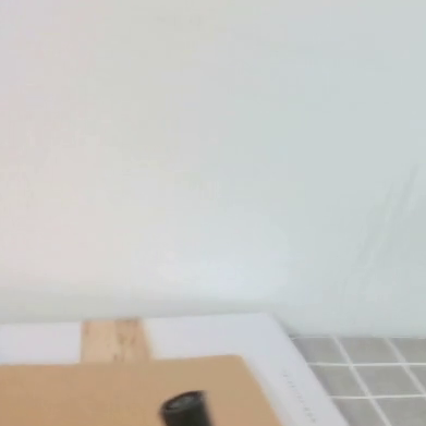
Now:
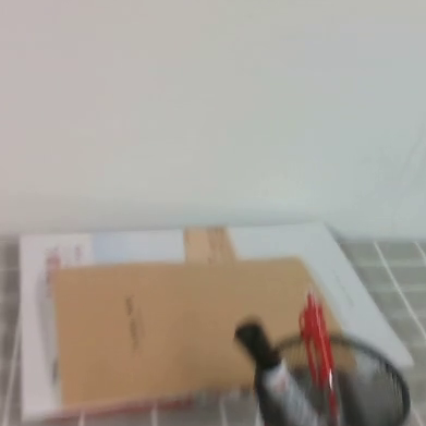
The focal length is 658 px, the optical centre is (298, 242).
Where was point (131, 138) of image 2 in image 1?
[11, 195]
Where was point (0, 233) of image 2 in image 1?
out of view
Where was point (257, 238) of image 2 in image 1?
[184, 331]
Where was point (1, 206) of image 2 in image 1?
out of view
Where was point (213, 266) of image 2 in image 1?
[118, 368]
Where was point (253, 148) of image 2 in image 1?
[179, 212]
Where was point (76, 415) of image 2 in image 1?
out of view
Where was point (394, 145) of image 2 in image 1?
[359, 212]
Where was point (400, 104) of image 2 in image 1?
[365, 160]
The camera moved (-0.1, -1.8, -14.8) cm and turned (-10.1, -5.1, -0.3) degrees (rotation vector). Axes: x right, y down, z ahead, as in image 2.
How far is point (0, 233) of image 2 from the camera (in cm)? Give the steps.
Match in image 1: out of view, so can't triangulate
Depth ≈ 62.4 cm
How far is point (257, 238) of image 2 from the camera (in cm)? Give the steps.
Match in image 1: (184, 331)
Lens distortion: small
Corrected for the turn = (184, 331) rotated by (10.1, 5.1, 0.3) degrees = (244, 214)
Shift in y = 214 - 238 = -24 px
Pixels from centre = 214 - 242 = -28 px
Depth = (focal length · move down - pixels from centre · move ahead) / shift = (658 · (-1.8) - (-28) · (-14.8)) / (-24) = (-1184.4 - 414.4) / (-24) = -1598.8 / (-24) = 66.6 cm
